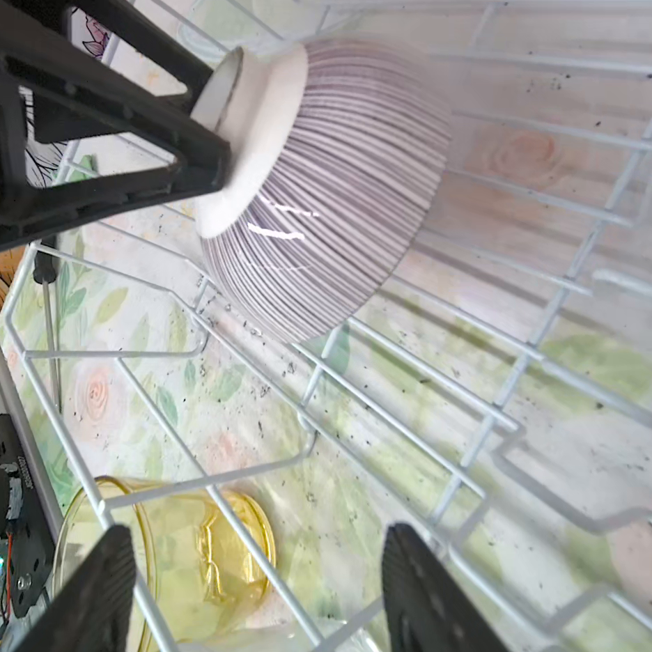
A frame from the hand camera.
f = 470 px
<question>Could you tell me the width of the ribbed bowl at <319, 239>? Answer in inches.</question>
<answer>Something like 1.8 in.</answer>
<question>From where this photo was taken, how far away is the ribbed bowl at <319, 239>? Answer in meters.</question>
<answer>Maybe 0.137 m.</answer>
